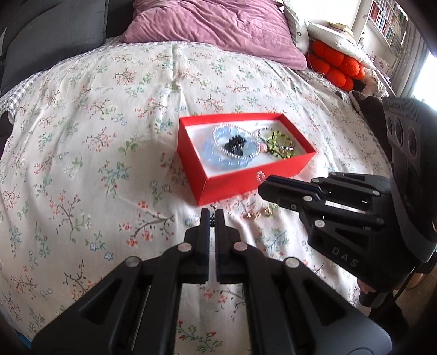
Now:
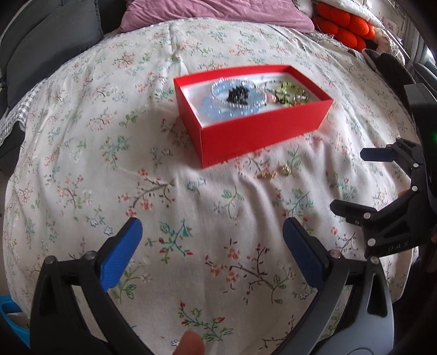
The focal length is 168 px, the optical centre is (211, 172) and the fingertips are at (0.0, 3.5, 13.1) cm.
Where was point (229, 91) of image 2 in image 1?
[229, 139]
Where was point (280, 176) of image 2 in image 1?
[262, 217]
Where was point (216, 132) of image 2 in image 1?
[217, 181]
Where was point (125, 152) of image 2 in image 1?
[125, 181]
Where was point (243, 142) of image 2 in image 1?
[235, 187]
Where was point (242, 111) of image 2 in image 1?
[239, 161]
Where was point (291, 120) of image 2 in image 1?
[277, 170]
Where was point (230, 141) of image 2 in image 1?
[226, 187]
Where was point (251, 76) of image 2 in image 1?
[248, 122]
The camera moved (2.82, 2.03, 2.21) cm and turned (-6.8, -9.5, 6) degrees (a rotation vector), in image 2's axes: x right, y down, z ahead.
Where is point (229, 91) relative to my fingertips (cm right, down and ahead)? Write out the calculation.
Match in image 1: (229, 139)
Lens distortion: small
With the camera's turn undone = (229, 139) rotated by (6.8, 9.5, -6) degrees = (254, 113)
Parallax in x = 254 − 229 = 25 px
Pixels from centre = 254 − 211 = 43 px
Depth = (focal length × move right − pixels from centre × move ahead) ÷ parallax = (168 × 2.82 − 43 × 2.21) ÷ 25 = (473.76 − 95.03) ÷ 25 = 378.73 ÷ 25 = 15.1 cm
Right of the camera ≈ 1.8 cm
Down from the camera ≈ -7.9 cm
Offset = (right, down, depth) − fingertips = (1.8, -7.9, 15.1) − (0.0, 3.5, 13.1) = (1.8, -11.4, 2.0) cm
Would the fingertips close on that exact spot? no
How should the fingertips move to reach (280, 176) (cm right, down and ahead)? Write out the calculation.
Match in image 1: (262, 217)
Lens distortion: small
With the camera's turn undone = (262, 217) rotated by (6.8, 9.5, -6) degrees = (296, 191)
Parallax in x = 296 − 280 = 16 px
Pixels from centre = 296 − 211 = 85 px
Depth = (focal length × move right − pixels from centre × move ahead) ÷ parallax = (168 × 2.82 − 85 × 2.21) ÷ 16 = (473.76 − 187.85) ÷ 16 = 285.91 ÷ 16 = 17.9 cm
Right of the camera ≈ 7.8 cm
Down from the camera ≈ 0.5 cm
Offset = (right, down, depth) − fingertips = (7.8, 0.5, 17.9) − (0.0, 3.5, 13.1) = (7.8, -3.0, 4.8) cm
Would the fingertips close on that exact spot? no
